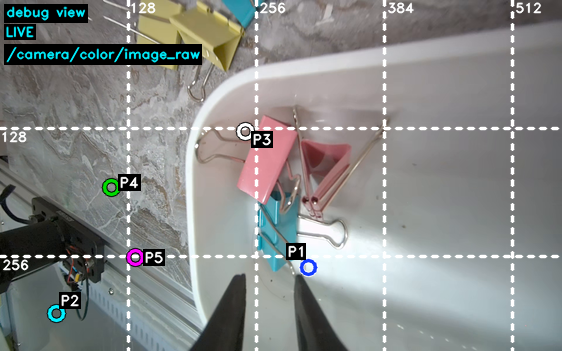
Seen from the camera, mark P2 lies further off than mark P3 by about 27.1 centimetres.
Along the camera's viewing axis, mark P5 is 26.7 centimetres out.
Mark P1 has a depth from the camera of 16.2 centimetres.
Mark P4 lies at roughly 26.5 centimetres from the camera.
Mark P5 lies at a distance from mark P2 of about 33.4 centimetres.
